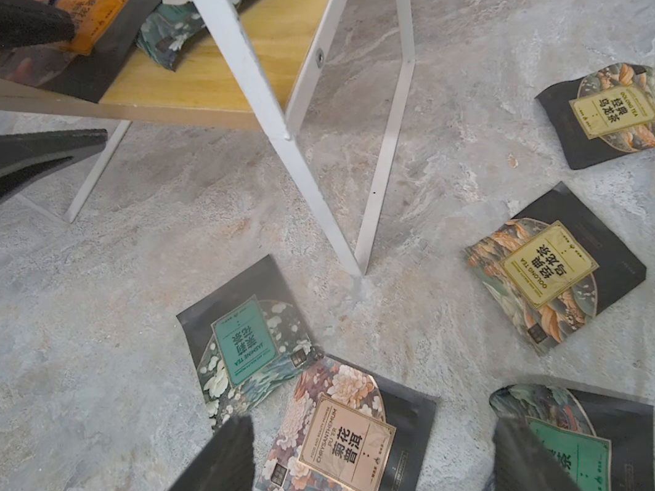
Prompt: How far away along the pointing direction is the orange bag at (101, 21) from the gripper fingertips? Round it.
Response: 17 cm

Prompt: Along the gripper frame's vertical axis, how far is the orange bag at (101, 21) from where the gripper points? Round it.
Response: up 7 cm

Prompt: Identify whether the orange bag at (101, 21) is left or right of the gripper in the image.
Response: left

